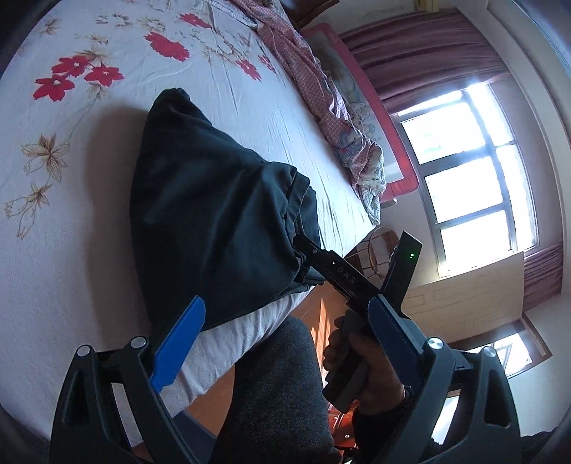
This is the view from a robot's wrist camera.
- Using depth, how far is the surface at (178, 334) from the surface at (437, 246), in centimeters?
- Looks like 241.1 cm.
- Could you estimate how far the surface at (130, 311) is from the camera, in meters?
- Around 0.146 m.
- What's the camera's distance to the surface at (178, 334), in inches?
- 3.2 in from the camera.
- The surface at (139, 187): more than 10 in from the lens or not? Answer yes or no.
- No
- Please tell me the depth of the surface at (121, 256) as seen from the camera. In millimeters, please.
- Roughly 152 mm from the viewpoint.
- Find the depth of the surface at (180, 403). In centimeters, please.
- That's 15.1 cm.
